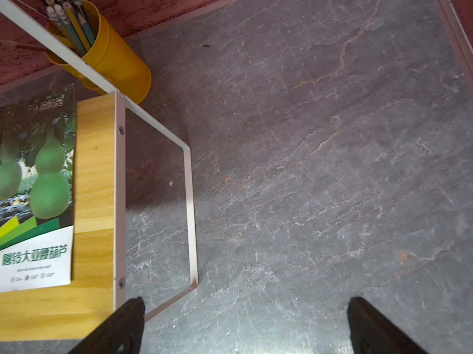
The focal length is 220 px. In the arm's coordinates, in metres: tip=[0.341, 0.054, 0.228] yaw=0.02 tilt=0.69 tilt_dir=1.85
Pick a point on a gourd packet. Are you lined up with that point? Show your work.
Gourd packet: at (16, 200)
Spot straight below the gripper: (274, 259)
Gap right in the picture ≈ -0.225 m
Gap up in the picture ≈ 0.059 m
Picture right, in the arm's axes = (cos(yaw), sin(yaw)) = (cos(0.02), sin(0.02)) = (1.000, 0.020)
Picture up, in the arm's axes = (-sin(yaw), cos(yaw)) = (-0.020, 1.000)
Move = gap right × picture right + gap up × picture up = -0.225 × (1.000, 0.020) + 0.059 × (-0.020, 1.000) = (-0.226, 0.054) m
Target = tip + move = (0.341, 0.054) + (-0.226, 0.054) = (0.115, 0.108) m
Length of the move = √((-0.226)² + 0.054²) = 0.232 m
Lined up (within 0.02 m)? 0.232 ≥ 0.02, so no
